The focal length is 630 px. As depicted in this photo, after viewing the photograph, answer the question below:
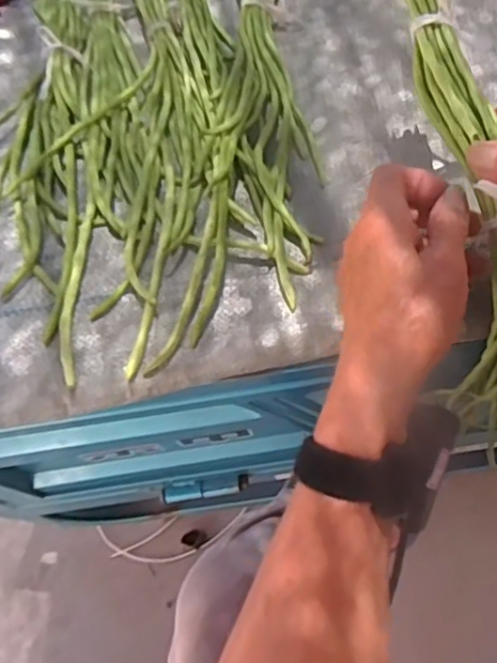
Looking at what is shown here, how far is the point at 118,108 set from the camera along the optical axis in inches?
22.41

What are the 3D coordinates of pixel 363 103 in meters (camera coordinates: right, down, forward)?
(0.102, -0.202, 0.524)

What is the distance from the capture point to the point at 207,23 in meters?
0.591

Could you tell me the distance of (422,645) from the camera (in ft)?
3.640

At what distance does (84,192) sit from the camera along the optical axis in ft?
1.776

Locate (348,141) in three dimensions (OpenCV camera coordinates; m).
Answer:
(0.085, -0.160, 0.502)

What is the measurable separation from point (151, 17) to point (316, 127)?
212 millimetres

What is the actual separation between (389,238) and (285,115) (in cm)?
23.5

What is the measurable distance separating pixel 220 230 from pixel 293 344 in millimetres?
104

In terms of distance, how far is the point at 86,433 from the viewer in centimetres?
61.4

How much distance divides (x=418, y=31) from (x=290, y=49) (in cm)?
21.5

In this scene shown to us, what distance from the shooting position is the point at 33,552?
1386 mm

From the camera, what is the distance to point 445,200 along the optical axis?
35.6 centimetres

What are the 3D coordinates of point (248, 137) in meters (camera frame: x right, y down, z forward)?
(0.004, -0.163, 0.517)

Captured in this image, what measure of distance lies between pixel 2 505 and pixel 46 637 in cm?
66.0

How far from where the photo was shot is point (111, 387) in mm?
464

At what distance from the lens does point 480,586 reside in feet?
3.542
